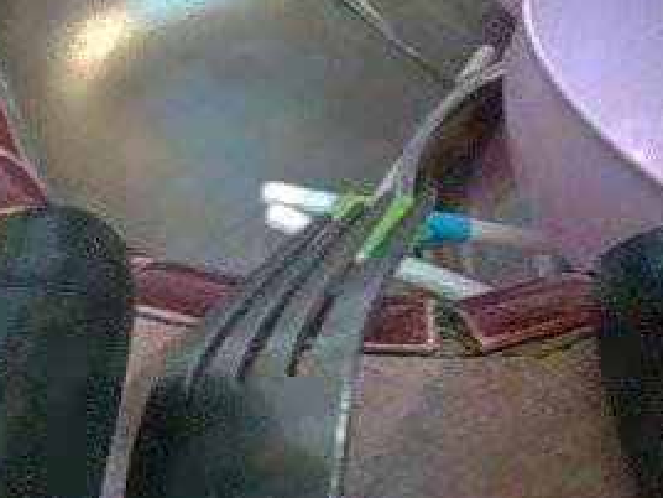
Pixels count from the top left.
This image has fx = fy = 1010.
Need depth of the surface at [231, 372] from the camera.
4.4 in
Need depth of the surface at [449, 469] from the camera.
4.2 in
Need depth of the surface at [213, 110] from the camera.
14.3 in
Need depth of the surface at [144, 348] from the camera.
4.9 in
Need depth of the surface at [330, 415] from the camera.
4.2 in
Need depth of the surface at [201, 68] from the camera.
14.8 in
